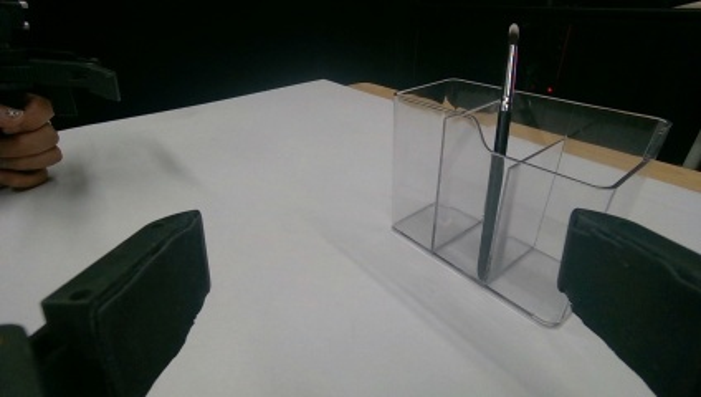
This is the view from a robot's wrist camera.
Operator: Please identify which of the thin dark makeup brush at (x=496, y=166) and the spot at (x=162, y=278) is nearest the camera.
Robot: The spot at (x=162, y=278)
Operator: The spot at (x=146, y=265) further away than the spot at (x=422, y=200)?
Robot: No
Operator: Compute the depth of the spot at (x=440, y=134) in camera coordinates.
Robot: 20 cm
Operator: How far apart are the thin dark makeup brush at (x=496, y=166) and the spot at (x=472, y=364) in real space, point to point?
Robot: 10 cm
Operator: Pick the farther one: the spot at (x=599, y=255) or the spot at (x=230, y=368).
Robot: The spot at (x=230, y=368)
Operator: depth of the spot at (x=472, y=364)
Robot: 18 cm
